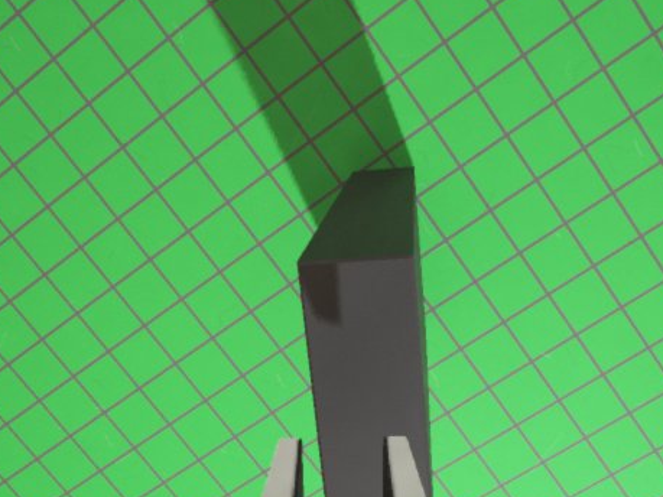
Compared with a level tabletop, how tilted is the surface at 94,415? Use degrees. 0°
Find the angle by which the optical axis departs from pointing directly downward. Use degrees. 15°
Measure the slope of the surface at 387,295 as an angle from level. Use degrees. 0°
